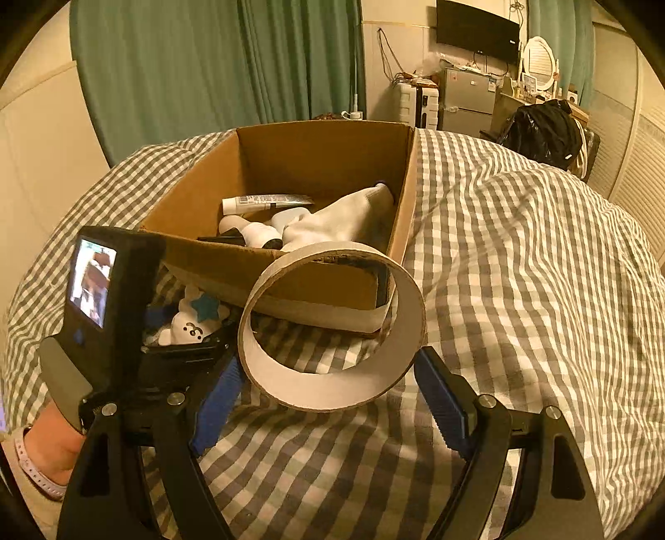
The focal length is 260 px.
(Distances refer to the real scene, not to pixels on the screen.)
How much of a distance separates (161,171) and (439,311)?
1.489 feet

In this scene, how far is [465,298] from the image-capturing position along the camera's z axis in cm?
17.1

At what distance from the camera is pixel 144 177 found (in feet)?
1.03

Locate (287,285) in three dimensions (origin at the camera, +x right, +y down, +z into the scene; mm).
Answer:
(-29, 4, 165)

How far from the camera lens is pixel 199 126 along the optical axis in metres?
1.09

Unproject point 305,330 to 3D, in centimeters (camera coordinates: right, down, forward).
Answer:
(-2.4, 4.6, 22.7)

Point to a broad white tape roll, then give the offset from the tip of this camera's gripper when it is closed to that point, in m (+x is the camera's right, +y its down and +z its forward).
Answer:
[333,324], offset (0.000, -0.001, 0.070)

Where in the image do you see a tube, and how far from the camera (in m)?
[266,202], 0.293 m

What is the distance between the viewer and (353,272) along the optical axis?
13.5cm

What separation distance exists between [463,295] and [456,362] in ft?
0.18

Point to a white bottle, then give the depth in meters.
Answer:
(252, 233), 0.238 meters

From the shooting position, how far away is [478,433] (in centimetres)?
5.8

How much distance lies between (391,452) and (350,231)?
16.7 centimetres

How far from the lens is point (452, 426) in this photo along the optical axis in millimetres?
68

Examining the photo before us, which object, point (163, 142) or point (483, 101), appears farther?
point (483, 101)

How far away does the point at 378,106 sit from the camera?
174.9 centimetres

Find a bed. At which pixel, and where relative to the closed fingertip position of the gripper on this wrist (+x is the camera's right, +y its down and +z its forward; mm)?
(520, 258), offset (164, -55, 52)

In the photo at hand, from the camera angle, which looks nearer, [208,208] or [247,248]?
[247,248]

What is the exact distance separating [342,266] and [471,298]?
10.5 cm

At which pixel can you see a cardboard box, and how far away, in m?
(316, 175), 0.303 m

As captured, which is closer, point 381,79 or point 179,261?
point 179,261

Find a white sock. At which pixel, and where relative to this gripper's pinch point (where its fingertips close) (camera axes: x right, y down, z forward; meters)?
[345, 216], offset (0.010, -0.089, 0.083)

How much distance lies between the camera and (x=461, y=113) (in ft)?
4.42
